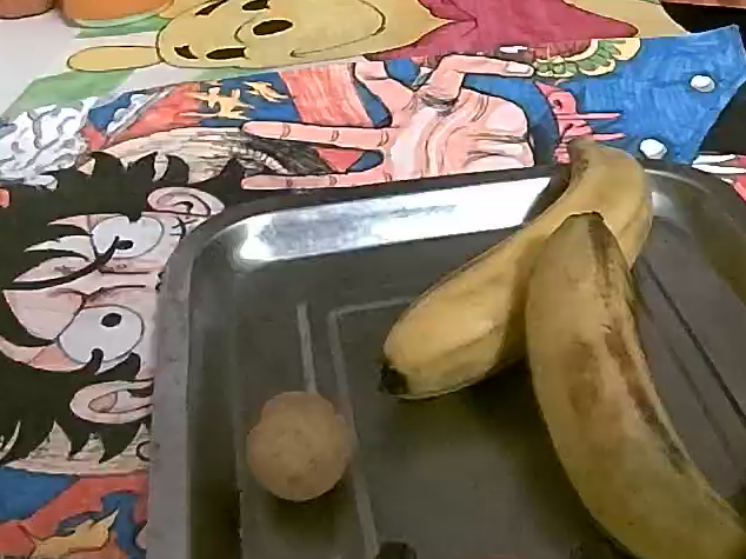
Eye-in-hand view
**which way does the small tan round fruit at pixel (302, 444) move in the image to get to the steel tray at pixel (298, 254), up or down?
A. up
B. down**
A.

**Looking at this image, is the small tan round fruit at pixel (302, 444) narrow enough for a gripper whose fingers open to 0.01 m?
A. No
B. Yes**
A.

